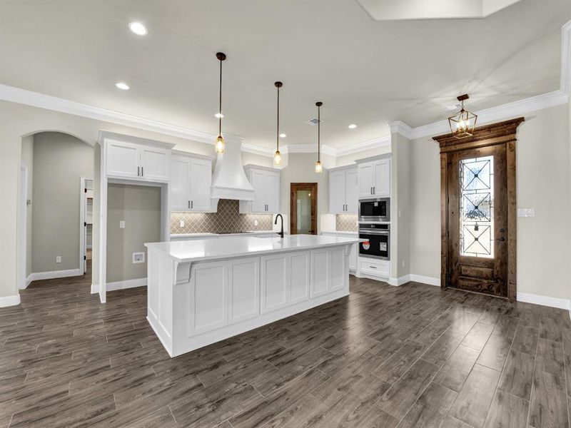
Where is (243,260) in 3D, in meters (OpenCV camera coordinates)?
(-0.46, 0.51, 2.79)

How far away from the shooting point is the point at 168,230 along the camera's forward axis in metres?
4.62

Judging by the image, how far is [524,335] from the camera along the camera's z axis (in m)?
2.83

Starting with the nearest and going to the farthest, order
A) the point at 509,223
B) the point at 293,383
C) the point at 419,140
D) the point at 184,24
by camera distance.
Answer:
the point at 293,383
the point at 184,24
the point at 509,223
the point at 419,140

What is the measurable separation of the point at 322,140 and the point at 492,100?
10.5ft

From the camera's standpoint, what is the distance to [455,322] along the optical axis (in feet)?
10.5

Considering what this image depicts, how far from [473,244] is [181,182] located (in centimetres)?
547

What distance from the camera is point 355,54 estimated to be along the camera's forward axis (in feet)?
9.48

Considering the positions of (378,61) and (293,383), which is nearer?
(293,383)

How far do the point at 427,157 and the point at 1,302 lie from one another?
24.0 ft

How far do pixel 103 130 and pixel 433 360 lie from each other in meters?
5.63

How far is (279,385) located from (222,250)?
126cm

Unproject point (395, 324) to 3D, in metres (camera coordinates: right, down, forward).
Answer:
(1.34, 1.35, 3.13)

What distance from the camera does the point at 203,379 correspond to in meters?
2.05

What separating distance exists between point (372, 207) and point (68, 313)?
5.30 meters

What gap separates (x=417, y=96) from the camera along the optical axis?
3875mm

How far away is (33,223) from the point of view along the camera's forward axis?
16.7 ft

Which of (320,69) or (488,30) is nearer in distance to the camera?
(488,30)

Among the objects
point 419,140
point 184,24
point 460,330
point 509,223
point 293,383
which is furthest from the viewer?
point 419,140

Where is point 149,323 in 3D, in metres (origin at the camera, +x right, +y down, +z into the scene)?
(-1.65, 1.33, 3.10)

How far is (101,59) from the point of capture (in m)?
2.99

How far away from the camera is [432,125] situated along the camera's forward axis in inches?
195

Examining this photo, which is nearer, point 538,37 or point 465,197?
point 538,37
